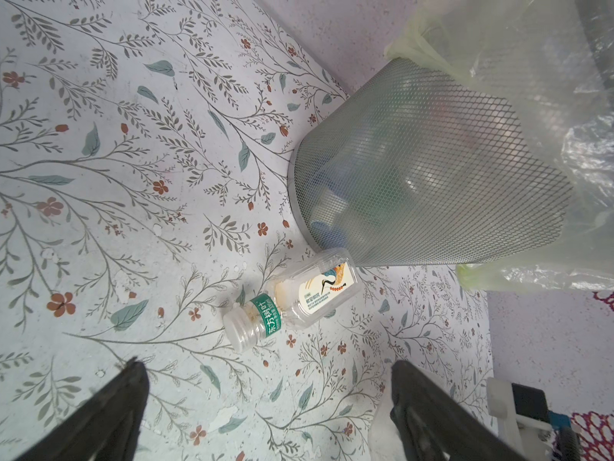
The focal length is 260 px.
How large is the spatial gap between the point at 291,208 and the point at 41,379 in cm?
29.4

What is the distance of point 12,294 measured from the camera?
165 mm

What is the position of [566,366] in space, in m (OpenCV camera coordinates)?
(0.579, 0.286, 0.670)

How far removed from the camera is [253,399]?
0.28 m

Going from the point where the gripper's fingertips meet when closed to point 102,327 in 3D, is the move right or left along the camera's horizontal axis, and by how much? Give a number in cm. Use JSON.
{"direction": "left", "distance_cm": 16.0}

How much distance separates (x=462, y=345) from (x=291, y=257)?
19.65 inches

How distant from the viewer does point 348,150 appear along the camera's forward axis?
29.1 centimetres

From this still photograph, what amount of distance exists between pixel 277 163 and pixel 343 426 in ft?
1.13

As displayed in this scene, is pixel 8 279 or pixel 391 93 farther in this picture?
pixel 391 93

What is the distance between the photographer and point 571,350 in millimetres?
673

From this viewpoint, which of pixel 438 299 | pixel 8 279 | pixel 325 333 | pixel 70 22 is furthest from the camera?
pixel 438 299

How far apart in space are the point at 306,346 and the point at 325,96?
1.277ft

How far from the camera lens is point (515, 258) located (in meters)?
0.23

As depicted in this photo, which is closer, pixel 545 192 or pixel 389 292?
pixel 545 192

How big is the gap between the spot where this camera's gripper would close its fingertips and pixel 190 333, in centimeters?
19.0

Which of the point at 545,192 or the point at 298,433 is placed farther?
the point at 298,433

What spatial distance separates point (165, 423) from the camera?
21.8 centimetres

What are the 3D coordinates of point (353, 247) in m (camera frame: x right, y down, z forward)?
(0.054, 0.019, 0.322)

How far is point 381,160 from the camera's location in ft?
0.87

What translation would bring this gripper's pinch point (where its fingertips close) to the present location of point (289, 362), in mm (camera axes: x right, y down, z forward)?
(-9, 101, 224)

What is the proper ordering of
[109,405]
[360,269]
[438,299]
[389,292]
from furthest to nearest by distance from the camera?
[438,299]
[389,292]
[360,269]
[109,405]

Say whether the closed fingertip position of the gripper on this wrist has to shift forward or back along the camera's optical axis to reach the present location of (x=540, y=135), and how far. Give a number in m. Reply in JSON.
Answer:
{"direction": "forward", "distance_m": 0.064}

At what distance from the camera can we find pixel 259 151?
34.5cm

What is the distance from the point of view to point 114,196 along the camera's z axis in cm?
22.2

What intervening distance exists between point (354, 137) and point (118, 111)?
0.802 ft

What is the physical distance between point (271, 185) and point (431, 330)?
1.419 ft

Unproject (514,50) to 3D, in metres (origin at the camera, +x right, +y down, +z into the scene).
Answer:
(0.115, -0.094, 0.161)
